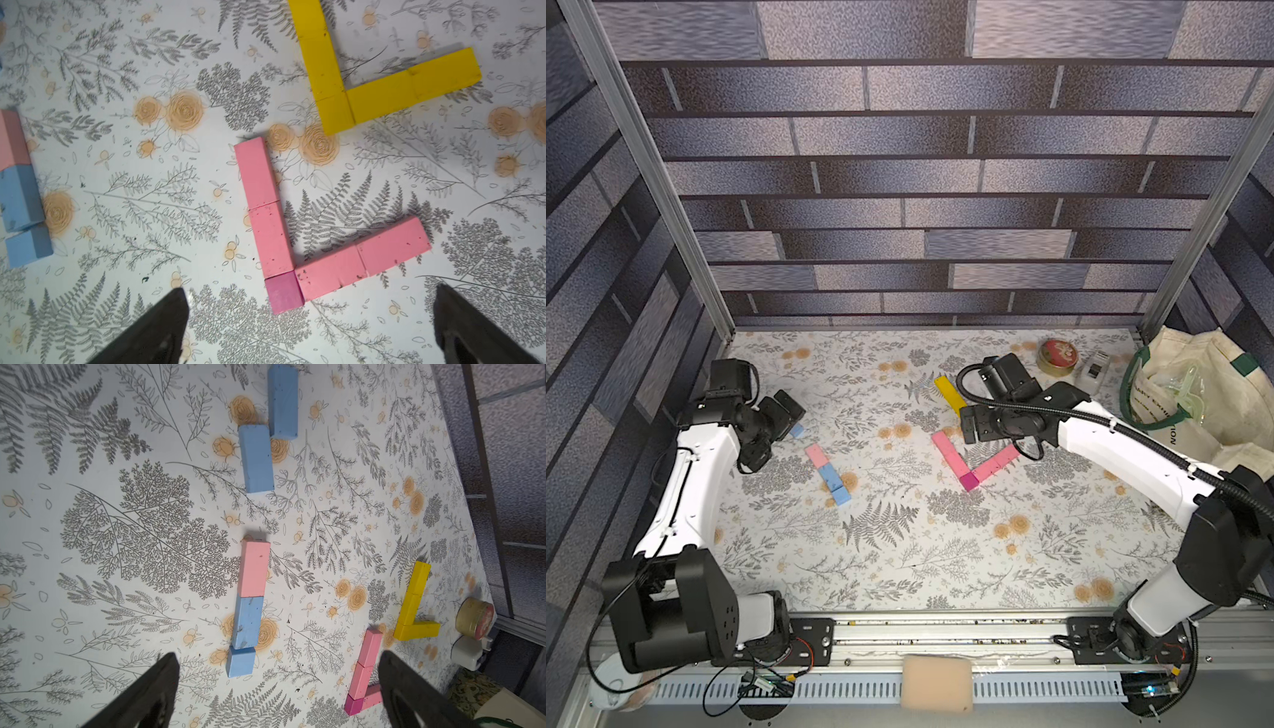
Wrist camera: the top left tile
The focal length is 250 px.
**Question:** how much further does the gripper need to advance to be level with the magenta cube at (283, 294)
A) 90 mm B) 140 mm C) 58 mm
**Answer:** A

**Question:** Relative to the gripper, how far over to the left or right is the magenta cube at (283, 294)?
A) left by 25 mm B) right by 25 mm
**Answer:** A

